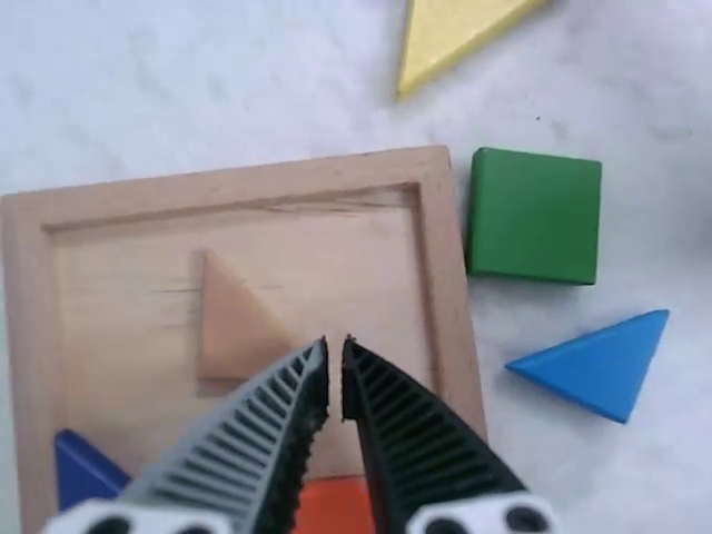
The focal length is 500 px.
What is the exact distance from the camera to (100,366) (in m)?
0.12

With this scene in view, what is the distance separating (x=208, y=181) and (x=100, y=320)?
0.04 meters

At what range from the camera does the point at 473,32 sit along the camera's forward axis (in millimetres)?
130

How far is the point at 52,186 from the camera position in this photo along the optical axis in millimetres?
129

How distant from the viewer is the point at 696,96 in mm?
134

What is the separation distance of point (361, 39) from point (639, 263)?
93 millimetres

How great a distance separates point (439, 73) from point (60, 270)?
108mm

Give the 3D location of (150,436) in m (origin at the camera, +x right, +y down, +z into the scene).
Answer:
(-0.048, 0.043, 0.125)

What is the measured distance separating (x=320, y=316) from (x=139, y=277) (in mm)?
46

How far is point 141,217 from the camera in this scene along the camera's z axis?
0.12m

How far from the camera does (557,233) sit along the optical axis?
12.5cm

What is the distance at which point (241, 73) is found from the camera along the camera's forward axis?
132 millimetres

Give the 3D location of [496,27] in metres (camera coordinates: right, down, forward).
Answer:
(0.039, -0.061, 0.132)

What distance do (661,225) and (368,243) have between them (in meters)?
0.08

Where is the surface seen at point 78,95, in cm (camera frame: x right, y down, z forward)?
(-6.8, -4.2, 13.0)

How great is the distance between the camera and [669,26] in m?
0.13

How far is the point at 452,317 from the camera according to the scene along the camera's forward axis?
0.405 feet

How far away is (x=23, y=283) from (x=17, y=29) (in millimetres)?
66
